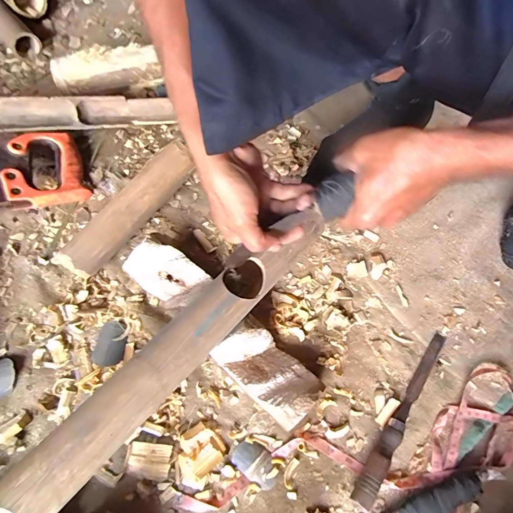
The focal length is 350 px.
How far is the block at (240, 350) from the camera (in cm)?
45.5
